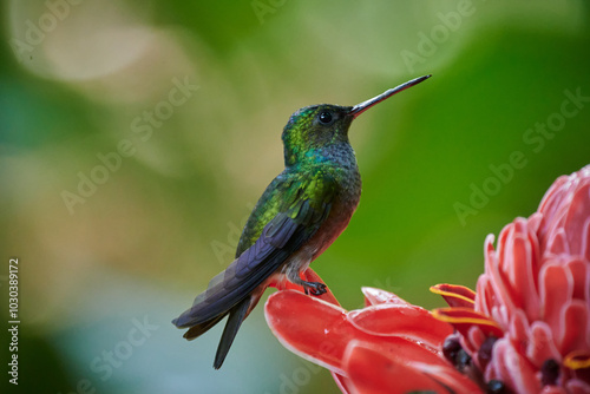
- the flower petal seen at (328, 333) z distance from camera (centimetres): 22
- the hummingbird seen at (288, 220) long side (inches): 4
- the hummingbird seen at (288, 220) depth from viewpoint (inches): 11
